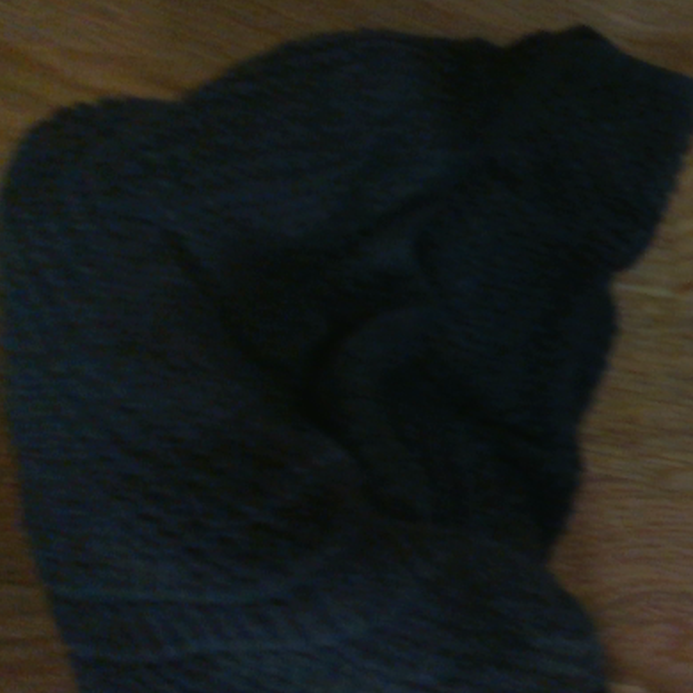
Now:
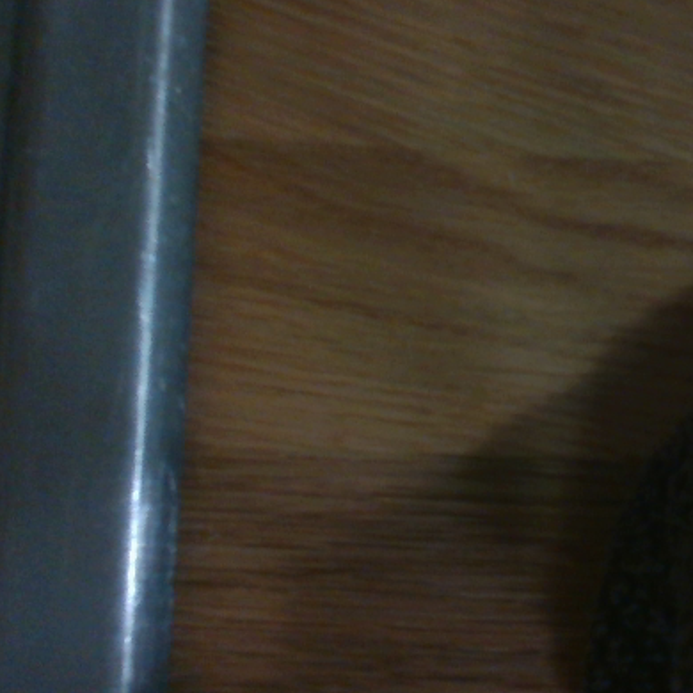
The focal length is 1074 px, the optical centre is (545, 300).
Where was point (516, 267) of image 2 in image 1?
[31, 84]
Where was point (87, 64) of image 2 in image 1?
out of view
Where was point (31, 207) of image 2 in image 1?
out of view
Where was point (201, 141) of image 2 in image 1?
out of view
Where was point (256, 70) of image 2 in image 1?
out of view
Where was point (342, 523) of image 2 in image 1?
out of view
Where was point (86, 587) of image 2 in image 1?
out of view
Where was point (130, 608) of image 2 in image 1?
out of view
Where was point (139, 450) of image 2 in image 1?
out of view
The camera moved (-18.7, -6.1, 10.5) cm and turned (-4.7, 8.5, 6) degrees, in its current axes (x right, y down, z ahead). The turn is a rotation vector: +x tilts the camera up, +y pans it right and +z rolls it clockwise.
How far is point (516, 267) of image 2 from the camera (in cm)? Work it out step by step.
Same point in image 1: (31, 84)
Lens distortion: small
Without the rotation = (31, 84) rotated by (4.7, -8.5, -6) degrees = (-222, 37)
Parallax in x = -222 - 516 = -738 px
Pixels from centre = -222 - 545 = -767 px
Depth = (focal length · move right - pixels from centre · move ahead) / parallax = (1074 · (-18.7) - (-767) · 10.5) / (-738) = (-20083.8 - (-8053.5)) / (-738) = -12030.3 / (-738) = 16.3 cm
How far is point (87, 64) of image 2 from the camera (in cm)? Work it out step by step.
Same point in image 1: out of view, so can't triangulate
Depth by eye ≈ 16.1 cm
